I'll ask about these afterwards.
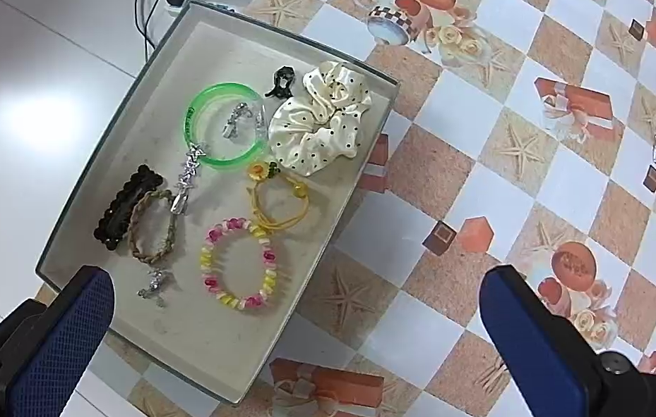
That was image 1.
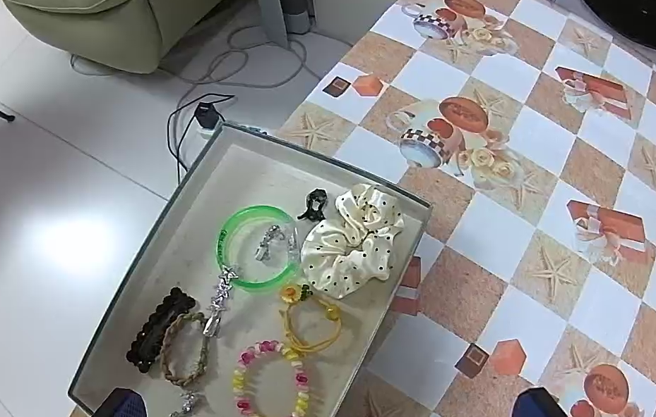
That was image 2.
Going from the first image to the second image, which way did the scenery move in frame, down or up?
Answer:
down
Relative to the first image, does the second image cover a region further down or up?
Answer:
up
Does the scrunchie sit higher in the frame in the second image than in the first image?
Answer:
no
